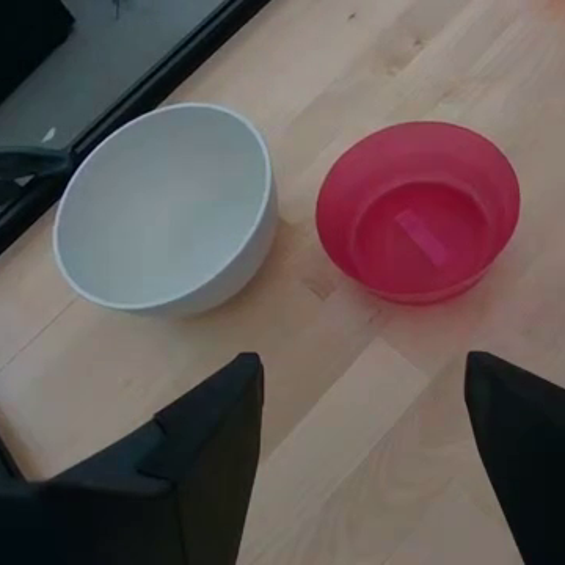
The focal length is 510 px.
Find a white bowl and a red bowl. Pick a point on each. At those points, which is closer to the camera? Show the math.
White bowl: at (165, 204), depth ≈ 38.5 cm
Red bowl: at (418, 211), depth ≈ 34.3 cm
Comparison: 34.3 < 38.5
Answer: red bowl
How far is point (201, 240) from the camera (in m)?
0.383
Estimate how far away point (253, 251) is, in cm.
30.0
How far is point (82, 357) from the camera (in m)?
0.370
